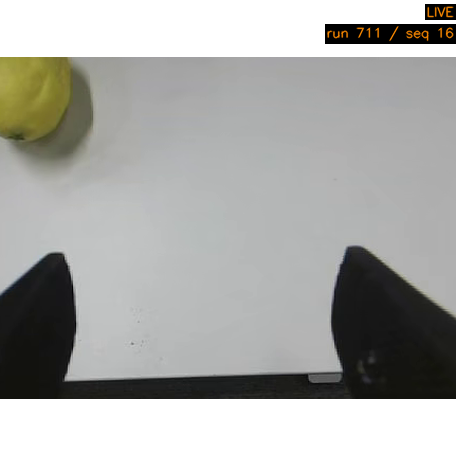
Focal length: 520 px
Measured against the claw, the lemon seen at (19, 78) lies left.
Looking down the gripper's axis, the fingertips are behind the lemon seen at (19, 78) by 8.8 in.
